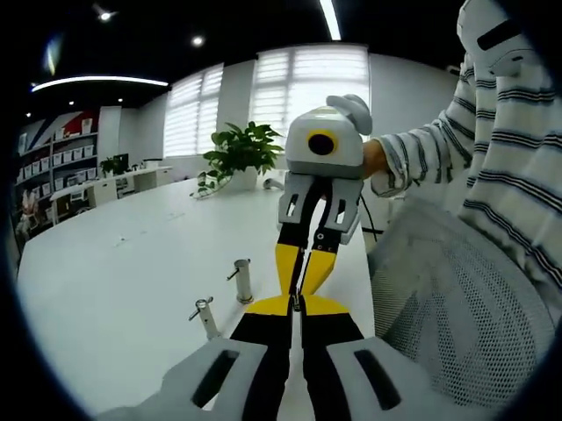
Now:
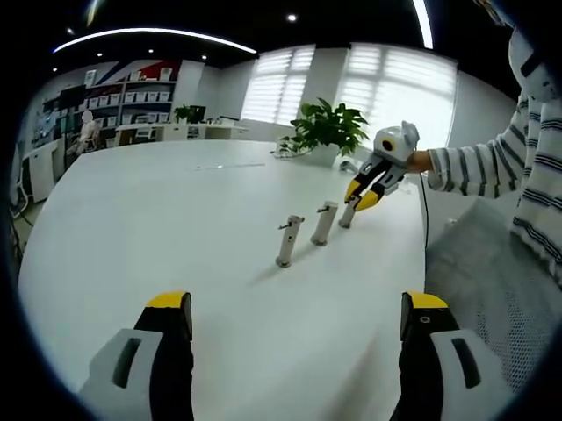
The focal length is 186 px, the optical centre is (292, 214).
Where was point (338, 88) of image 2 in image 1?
[250, 102]
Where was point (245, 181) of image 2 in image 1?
[166, 243]
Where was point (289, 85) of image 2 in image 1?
[203, 111]
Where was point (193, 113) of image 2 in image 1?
[117, 164]
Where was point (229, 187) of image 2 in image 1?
[152, 257]
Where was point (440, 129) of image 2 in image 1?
hidden
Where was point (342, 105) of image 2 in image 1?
[251, 124]
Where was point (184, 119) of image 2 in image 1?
[111, 172]
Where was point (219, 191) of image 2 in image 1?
[144, 266]
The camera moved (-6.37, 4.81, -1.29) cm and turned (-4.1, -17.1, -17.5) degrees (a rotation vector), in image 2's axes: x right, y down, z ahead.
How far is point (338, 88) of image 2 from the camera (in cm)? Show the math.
Match in image 1: (250, 102)
Lens distortion: too large to triangulate
Depth ≈ 228.3 cm
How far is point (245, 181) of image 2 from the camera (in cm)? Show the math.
Match in image 1: (166, 243)
Lens distortion: too large to triangulate
Depth ≈ 45.3 cm
